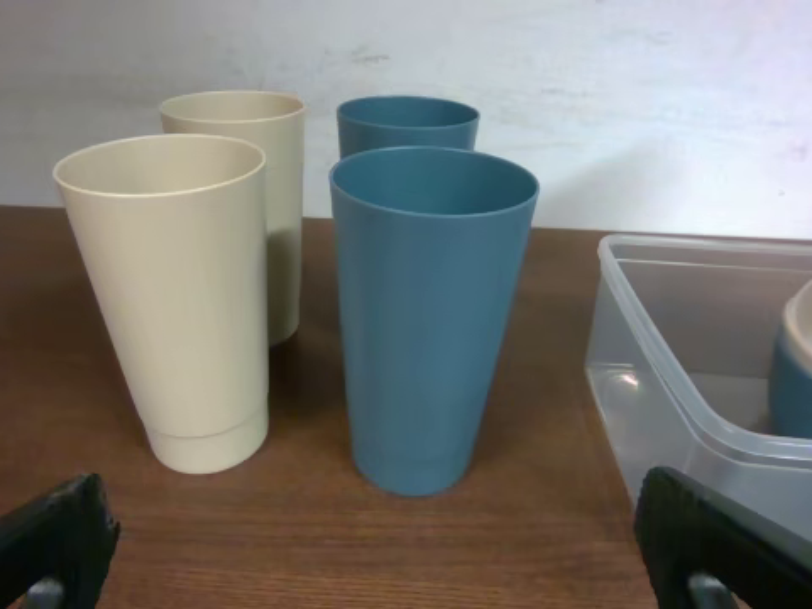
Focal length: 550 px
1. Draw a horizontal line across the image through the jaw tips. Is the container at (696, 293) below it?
No
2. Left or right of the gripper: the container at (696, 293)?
Right
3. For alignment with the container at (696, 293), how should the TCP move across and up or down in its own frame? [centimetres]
Right by 21 cm and down by 8 cm
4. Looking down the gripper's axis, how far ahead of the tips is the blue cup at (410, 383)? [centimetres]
14 cm
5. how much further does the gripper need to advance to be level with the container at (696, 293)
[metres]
0.26 m
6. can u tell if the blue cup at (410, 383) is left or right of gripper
Right
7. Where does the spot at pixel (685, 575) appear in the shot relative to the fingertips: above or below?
Below
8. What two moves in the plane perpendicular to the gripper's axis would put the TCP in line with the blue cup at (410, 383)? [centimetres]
Right by 1 cm and down by 7 cm
